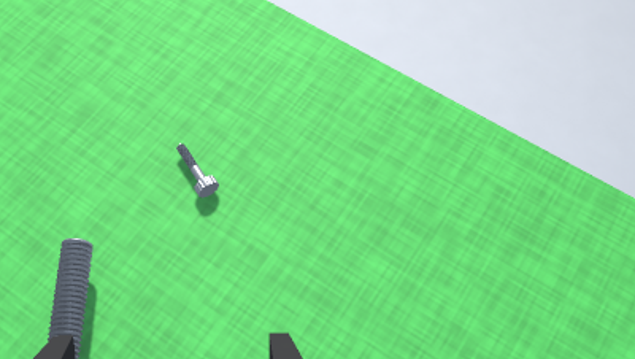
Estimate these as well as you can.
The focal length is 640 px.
<question>Which of these is closer to the viewer: the point at column 323, row 15 or the point at column 178, row 329? Answer in a sentence.</question>
<answer>Weighing the point at column 323, row 15 against the point at column 178, row 329 for camera distance, the nearer is the point at column 178, row 329.</answer>
<question>Camera distance of the point at column 565, row 27? Answer in a sentence.</question>
<answer>From the viewpoint of this photo, the point at column 565, row 27 is 167.5 cm away.</answer>
<question>Which is closer to the camera if you compare the point at column 478, row 140 and the bolt at column 203, row 181? Answer in a sentence.</question>
<answer>Depth-wise, of the point at column 478, row 140 and the bolt at column 203, row 181, the nearer is the bolt at column 203, row 181.</answer>
<question>What distance separates the point at column 337, row 231 from the camera? Answer in a sentence.</question>
<answer>The range from the camera to the point at column 337, row 231 is 26.1 cm.</answer>
